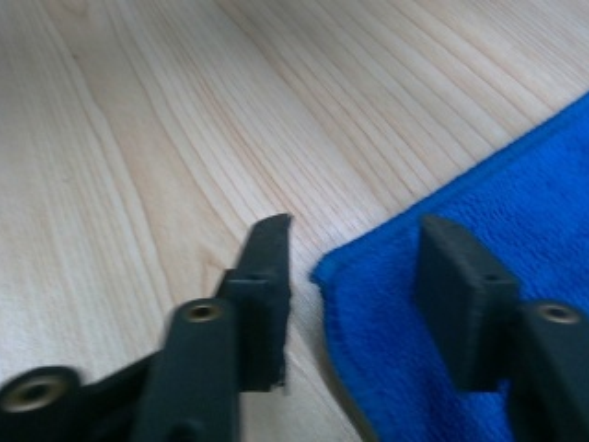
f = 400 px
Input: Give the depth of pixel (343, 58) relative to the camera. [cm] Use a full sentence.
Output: The estimated depth of pixel (343, 58) from the camera is 16.1 centimeters.
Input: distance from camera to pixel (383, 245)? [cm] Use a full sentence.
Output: Looking through the camera, pixel (383, 245) is about 12.0 centimeters away.
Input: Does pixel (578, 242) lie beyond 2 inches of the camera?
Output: yes
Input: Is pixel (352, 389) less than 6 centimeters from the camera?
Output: no
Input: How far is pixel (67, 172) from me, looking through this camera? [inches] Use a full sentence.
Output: Pixel (67, 172) lies at roughly 5.7 inches from the camera.
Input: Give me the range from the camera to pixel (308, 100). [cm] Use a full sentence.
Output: The z-distance from the camera to pixel (308, 100) is 15.1 centimeters.
